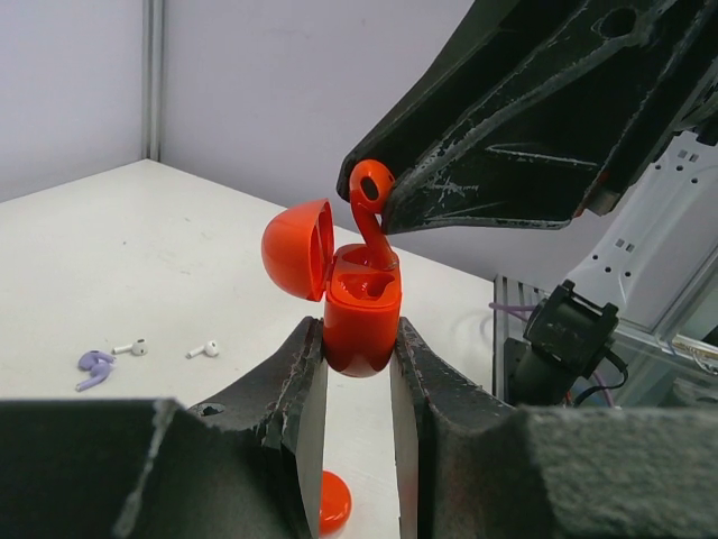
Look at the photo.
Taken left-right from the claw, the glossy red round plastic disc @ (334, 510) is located 0.02m left.
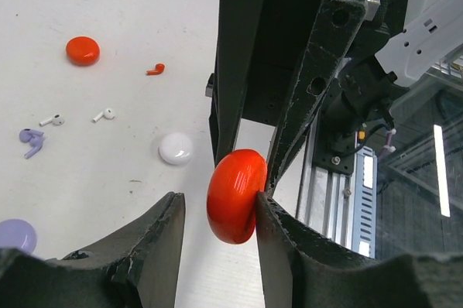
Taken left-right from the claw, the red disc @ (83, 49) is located 0.21m left.
